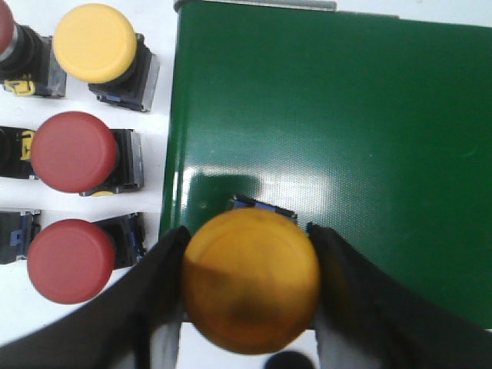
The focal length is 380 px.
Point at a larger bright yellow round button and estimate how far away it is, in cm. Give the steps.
Pixel: (94, 38)
Edge pixels: (53, 43), (136, 43)
Size in the image = 136 − 53 = 83 px
Real size ≈ 3.8 cm
Distance = focal length × real size ÷ size in the image = 380 × 3.8 ÷ 83 = 17.4 cm
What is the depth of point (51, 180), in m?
0.173
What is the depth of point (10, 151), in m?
0.206
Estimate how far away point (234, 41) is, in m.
0.186
